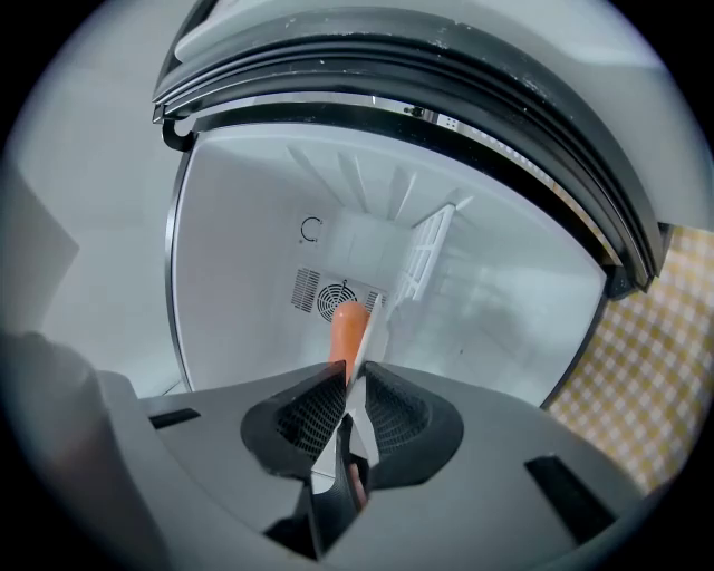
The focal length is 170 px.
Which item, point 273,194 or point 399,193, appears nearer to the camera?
point 399,193

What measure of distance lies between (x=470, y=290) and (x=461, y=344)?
0.104m

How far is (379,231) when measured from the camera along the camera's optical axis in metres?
0.282

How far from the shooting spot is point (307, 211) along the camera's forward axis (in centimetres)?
29.6

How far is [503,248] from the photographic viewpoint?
15.3cm

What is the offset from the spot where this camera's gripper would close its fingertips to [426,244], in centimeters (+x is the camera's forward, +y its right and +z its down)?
(4.1, 7.2, -8.7)

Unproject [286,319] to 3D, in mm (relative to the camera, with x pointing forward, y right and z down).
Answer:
(352, -156, 85)

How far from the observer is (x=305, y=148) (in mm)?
99

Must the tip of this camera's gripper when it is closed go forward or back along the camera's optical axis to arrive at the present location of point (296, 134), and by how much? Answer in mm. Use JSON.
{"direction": "back", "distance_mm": 19}

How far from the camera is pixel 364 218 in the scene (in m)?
0.281

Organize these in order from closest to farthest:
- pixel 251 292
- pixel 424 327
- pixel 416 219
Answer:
pixel 416 219, pixel 251 292, pixel 424 327

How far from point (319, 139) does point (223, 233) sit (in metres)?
0.165

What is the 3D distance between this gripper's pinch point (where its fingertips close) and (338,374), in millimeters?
13

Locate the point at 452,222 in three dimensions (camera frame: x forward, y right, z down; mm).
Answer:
(149, 94, -58)

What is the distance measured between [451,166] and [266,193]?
0.229 metres

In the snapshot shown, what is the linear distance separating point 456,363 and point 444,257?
200 millimetres

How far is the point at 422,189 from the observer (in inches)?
4.33

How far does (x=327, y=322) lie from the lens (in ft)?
1.105

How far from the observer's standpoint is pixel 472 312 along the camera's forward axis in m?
0.276

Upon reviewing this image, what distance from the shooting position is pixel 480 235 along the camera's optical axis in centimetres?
15.3

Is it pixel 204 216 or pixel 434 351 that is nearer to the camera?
pixel 204 216

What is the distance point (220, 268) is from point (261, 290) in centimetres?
11.1

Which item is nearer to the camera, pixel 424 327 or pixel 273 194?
pixel 273 194

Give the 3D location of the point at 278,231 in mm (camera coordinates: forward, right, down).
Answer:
(277, -139, -88)

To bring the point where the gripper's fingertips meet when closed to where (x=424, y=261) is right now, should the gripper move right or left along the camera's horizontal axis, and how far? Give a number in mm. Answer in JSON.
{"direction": "right", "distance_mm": 65}

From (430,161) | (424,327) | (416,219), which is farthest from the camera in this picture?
(424,327)

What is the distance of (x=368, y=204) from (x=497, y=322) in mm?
256
